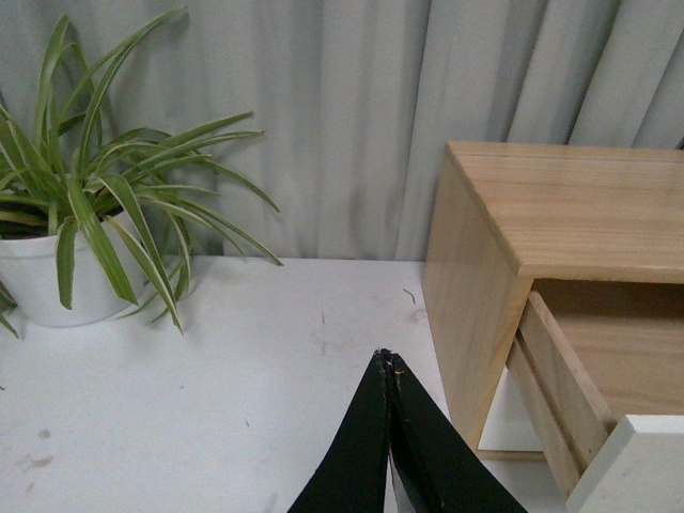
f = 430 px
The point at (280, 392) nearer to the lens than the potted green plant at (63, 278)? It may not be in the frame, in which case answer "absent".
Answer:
No
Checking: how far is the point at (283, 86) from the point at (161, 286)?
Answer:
About 27.6 centimeters
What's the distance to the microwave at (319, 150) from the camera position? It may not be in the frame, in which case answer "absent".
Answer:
absent
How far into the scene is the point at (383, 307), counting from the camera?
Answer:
About 56.9 centimeters
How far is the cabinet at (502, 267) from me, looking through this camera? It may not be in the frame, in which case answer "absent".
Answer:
About 29.6 centimeters
